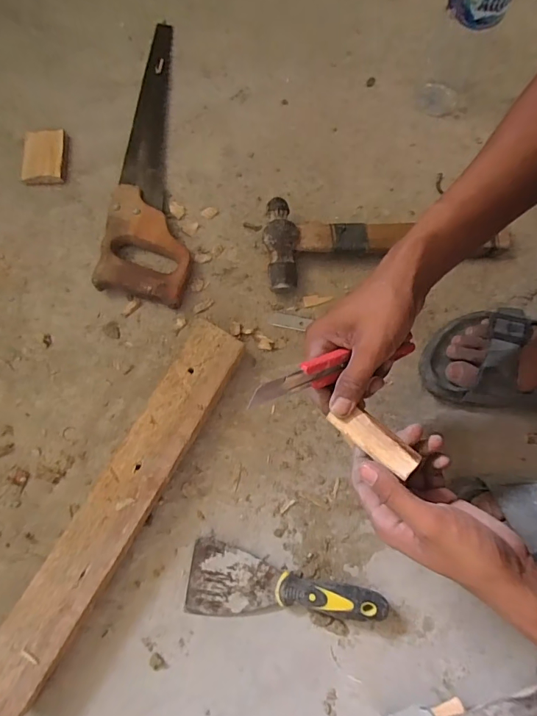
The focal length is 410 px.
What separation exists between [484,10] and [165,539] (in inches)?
25.96

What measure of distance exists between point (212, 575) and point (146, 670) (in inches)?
4.12

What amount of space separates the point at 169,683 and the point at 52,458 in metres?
0.256

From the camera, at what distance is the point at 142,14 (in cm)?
59.8

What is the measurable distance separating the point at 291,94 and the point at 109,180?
282 millimetres

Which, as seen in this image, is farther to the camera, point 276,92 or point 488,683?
point 276,92

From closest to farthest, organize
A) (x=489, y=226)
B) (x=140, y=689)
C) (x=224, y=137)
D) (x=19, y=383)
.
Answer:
(x=489, y=226)
(x=140, y=689)
(x=19, y=383)
(x=224, y=137)

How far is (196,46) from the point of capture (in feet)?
1.954

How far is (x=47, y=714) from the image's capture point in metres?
0.397

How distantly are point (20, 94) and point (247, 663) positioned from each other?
750 mm

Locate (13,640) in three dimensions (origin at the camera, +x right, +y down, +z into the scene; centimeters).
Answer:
(-23.3, 25.9, 37.9)

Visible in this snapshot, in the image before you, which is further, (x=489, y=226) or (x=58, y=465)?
(x=58, y=465)

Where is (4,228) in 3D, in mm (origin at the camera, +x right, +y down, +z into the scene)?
(-330, -161, 518)

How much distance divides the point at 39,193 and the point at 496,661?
2.422 feet

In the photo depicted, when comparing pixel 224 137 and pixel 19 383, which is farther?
pixel 224 137

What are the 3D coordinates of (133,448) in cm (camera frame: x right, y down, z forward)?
(-13.8, 9.2, 42.4)

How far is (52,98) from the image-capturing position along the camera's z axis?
0.563 metres

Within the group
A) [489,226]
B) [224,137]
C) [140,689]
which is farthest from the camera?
[224,137]

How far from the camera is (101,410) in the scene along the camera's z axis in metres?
0.472

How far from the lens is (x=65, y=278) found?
0.510m

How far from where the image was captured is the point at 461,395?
0.462m

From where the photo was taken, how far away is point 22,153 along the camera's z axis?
1.764ft

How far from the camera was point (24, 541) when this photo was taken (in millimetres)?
435
